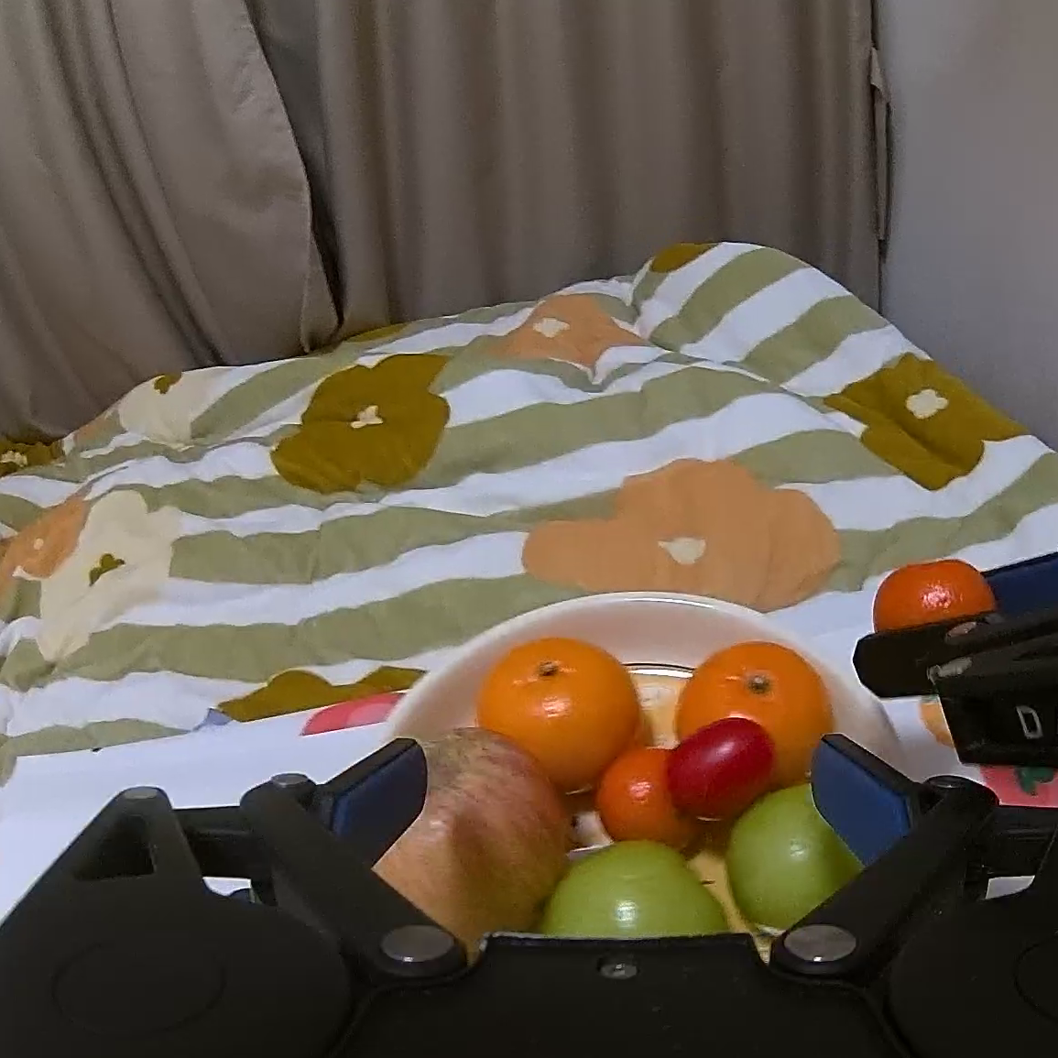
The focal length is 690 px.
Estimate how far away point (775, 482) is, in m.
0.648
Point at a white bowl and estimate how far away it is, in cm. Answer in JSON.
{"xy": [640, 627], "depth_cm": 28.7}
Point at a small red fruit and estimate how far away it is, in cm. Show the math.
Position in the image: (722, 768)
Opposite edges: (668, 768), (773, 768)
Span in pixels = 773 - 668 = 105 px
Physical span ~ 3.2 cm
Distance = focal length * physical span / span in pixels = 690 * 3.2 / 105 = 21.0 cm
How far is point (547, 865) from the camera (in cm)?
18.4
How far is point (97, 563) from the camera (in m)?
0.686
